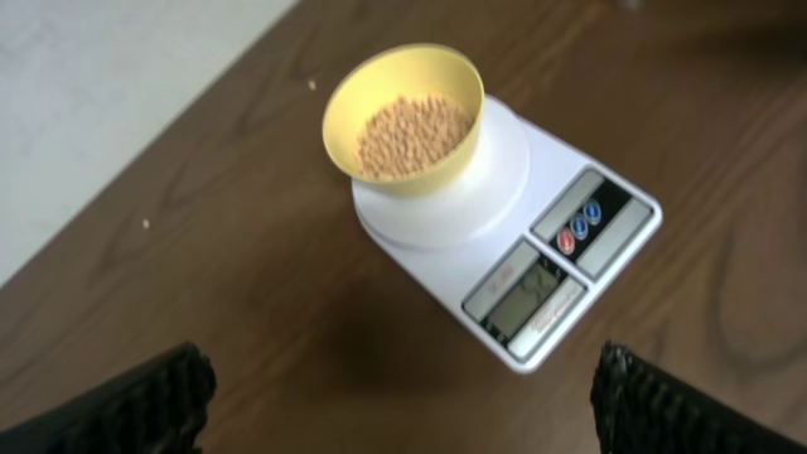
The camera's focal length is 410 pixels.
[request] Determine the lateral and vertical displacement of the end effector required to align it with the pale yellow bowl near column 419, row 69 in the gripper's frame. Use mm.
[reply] right: 10 millimeters and up: 42 millimeters
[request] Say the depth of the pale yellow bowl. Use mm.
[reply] 318 millimeters
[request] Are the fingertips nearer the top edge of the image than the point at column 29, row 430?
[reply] yes
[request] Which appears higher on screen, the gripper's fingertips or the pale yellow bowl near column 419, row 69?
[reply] the pale yellow bowl near column 419, row 69
